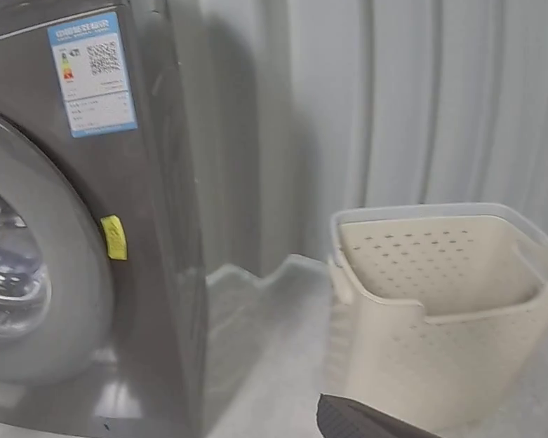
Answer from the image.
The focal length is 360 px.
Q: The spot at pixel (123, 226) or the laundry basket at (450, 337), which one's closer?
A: The spot at pixel (123, 226).
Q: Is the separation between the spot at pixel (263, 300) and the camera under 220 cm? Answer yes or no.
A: Yes.
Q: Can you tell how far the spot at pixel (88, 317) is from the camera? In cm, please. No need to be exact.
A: ~42 cm.
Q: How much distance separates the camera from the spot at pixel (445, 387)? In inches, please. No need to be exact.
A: ~23 in.
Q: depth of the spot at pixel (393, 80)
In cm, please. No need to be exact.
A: ~90 cm.
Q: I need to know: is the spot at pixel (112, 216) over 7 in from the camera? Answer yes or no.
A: Yes.
